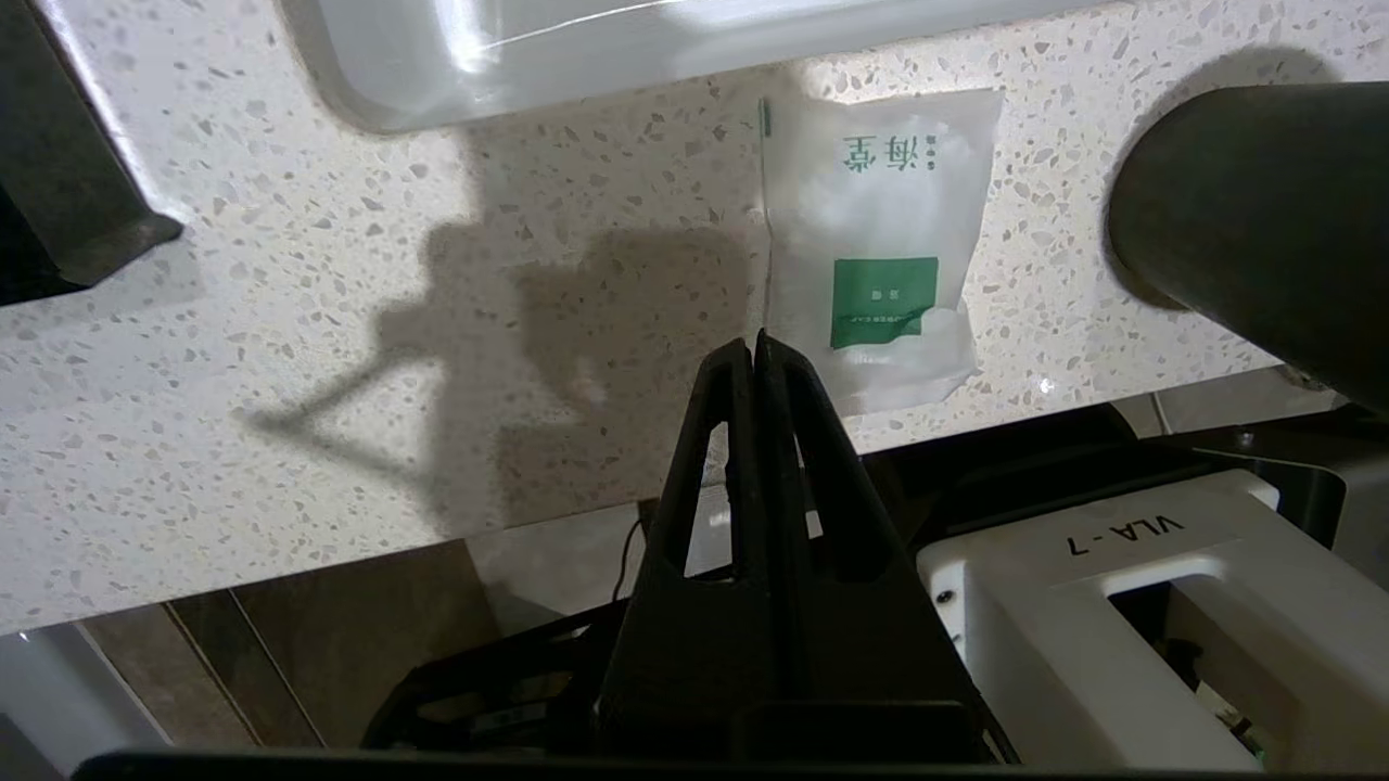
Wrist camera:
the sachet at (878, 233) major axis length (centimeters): 9.2
